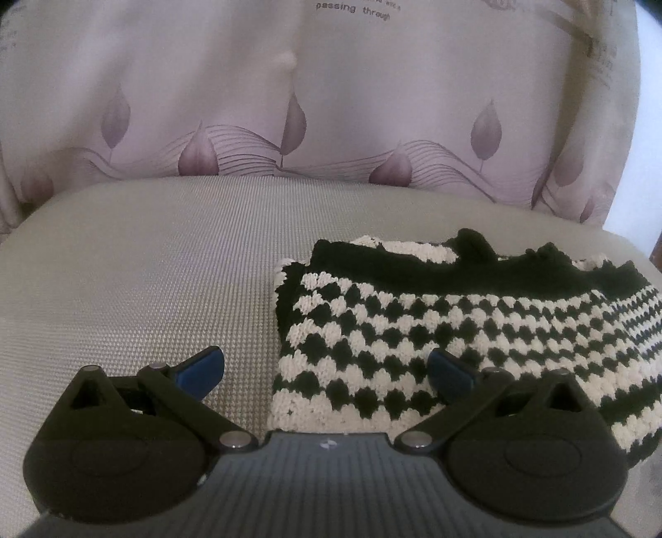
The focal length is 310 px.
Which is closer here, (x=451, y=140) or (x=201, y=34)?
(x=201, y=34)

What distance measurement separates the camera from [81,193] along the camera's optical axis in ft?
1.039

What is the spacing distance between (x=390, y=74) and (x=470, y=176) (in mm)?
192

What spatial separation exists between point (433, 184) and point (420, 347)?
1.016ft

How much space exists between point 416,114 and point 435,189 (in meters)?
0.112

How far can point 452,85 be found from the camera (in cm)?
30.5

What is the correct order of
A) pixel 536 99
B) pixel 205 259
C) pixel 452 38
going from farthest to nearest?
1. pixel 536 99
2. pixel 452 38
3. pixel 205 259

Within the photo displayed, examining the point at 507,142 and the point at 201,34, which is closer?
the point at 201,34

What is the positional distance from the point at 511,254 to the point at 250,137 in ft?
1.064

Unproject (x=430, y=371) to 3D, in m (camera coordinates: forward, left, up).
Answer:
(0.131, -0.048, -0.045)

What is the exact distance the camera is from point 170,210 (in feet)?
0.925

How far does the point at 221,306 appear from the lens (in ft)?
0.605

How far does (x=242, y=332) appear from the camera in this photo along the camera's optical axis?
0.169 meters

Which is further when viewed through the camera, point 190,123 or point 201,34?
point 190,123

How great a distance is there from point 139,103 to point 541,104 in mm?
556

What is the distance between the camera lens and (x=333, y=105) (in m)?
0.307

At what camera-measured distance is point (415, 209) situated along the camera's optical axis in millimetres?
330

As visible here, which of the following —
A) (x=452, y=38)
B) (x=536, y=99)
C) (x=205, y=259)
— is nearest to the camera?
(x=205, y=259)

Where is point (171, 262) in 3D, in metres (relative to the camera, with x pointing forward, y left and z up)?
(0.215, 0.120, 0.009)

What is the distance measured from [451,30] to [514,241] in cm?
26.8

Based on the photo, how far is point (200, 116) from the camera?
31.3 cm

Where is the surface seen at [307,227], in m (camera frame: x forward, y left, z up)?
(0.273, 0.018, 0.042)

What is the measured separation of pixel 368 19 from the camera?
9.27 inches
